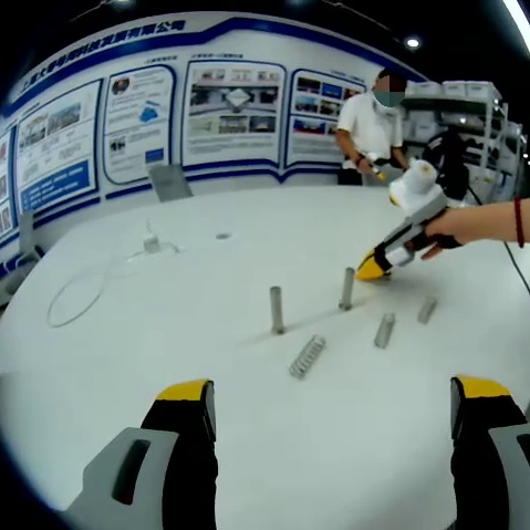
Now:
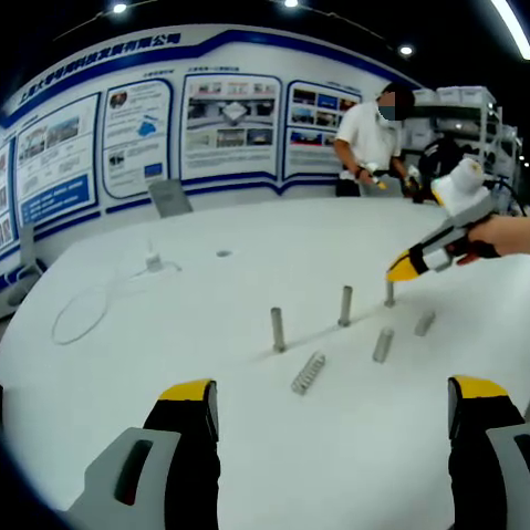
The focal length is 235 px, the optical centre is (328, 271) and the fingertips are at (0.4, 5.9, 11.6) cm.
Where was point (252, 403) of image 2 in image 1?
[249, 387]
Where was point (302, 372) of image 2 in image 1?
[301, 355]
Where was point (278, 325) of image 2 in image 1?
[277, 306]
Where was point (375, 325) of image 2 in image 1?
[377, 310]
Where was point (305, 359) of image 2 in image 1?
[304, 341]
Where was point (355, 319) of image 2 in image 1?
[357, 302]
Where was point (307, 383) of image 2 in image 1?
[306, 367]
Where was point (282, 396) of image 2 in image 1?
[280, 380]
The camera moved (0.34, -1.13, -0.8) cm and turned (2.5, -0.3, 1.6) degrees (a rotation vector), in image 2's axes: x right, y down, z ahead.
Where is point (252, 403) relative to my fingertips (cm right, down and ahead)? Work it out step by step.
Match in image 1: (249, 387)
Lens distortion: too large to triangulate
Depth by eye ~ 19.6 cm
Right of the camera ~ -7.4 cm
Down from the camera ~ 13.0 cm
Offset = (right, down, depth) - fingertips = (-7.4, 13.0, 19.6) - (0.4, 5.9, 11.6) = (-7.8, 7.1, 8.0) cm
Between the fingers? no
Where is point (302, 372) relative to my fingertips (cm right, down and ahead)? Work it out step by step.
Match in image 1: (301, 355)
Lens distortion: small
With the camera's turn undone = (301, 355) rotated by (-2.5, 0.3, -1.6) degrees = (304, 367)
Parallax in y = 367 - 372 = -5 px, too small to triangulate
Depth by eye ~ 23.1 cm
Right of the camera ~ -2.7 cm
Down from the camera ~ 10.7 cm
Offset = (right, down, depth) - fingertips = (-2.7, 10.7, 23.1) - (0.4, 5.9, 11.6) = (-3.1, 4.8, 11.5) cm
Between the fingers? no
